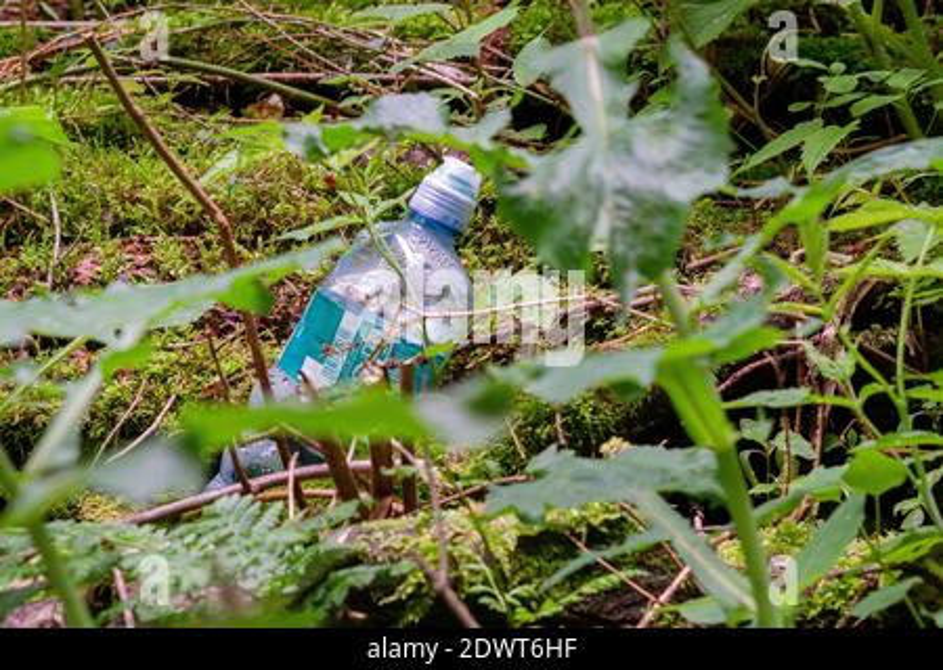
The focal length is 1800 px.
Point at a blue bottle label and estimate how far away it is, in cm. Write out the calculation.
Pixel: (346, 344)
Endpoints: (292, 336), (430, 367)
Apparent size = √((430 − 292)² + (367 − 336)²) = 141 px
True size ≈ 7.3 cm
Depth = focal length × true size ÷ apparent size = 1800 × 7.3 ÷ 141 = 93.2 cm
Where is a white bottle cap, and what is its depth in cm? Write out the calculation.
Pixel: (449, 193)
Endpoints: (428, 216), (470, 166)
Apparent size = √((470 − 428)² + (216 − 166)²) = 65 px
True size ≈ 3.5 cm
Depth = focal length × true size ÷ apparent size = 1800 × 3.5 ÷ 65 = 96.9 cm
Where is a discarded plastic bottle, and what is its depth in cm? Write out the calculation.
Pixel: (380, 308)
Endpoints: (212, 488), (480, 179)
Apparent size = √((480 − 212)² + (488 − 179)²) = 409 px
True size ≈ 21.4 cm
Depth = focal length × true size ÷ apparent size = 1800 × 21.4 ÷ 409 = 94.2 cm
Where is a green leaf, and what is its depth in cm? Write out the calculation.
Pixel: (621, 162)
Endpoints: (579, 266), (671, 40)
Apparent size = √((671 − 579)² + (266 − 40)²) = 244 px
True size ≈ 8.0 cm
Depth = focal length × true size ÷ apparent size = 1800 × 8.0 ÷ 244 = 59.0 cm
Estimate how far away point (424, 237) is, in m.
0.992
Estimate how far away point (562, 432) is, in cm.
92.9
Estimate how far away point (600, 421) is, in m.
0.947
